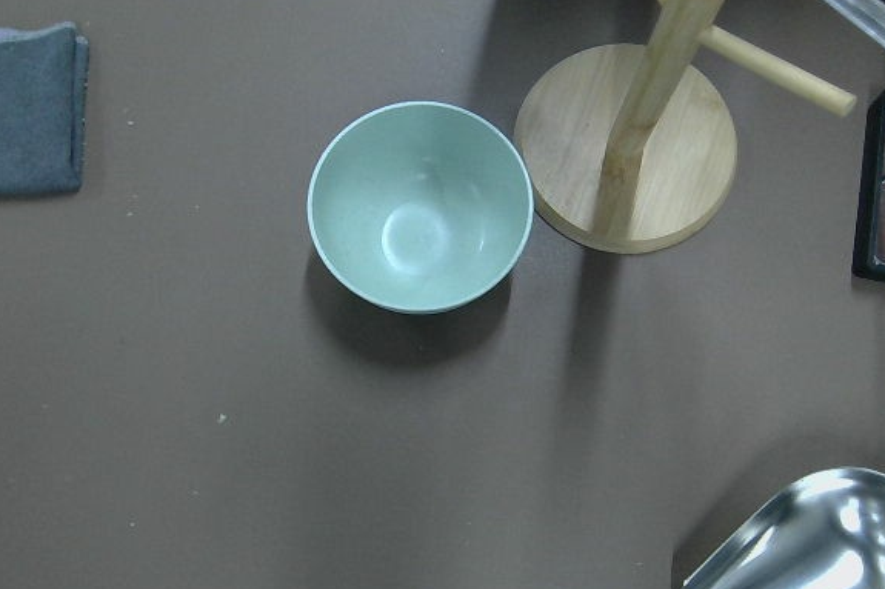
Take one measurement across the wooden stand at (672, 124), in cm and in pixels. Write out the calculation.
Real size ~ 13.0 cm
Opposite edges: (611, 47), (727, 193)
Apparent size = sqrt((727 - 611)**2 + (193 - 47)**2) = 186 px
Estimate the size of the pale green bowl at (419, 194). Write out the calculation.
Real size ~ 13.3 cm
Opposite edges: (308, 207), (531, 207)
Apparent size = 531 - 308 = 223 px
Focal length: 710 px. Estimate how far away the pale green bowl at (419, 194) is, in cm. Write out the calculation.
Distance = focal length * real size / apparent size = 710 * 13.3 / 223 = 42.3 cm
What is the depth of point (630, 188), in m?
0.470
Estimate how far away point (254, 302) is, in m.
0.470
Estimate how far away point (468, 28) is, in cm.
50.9
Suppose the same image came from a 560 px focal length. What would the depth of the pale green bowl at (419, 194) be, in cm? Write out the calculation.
Distance = focal length * real size / apparent size = 560 * 13.3 / 223 = 33.4 cm
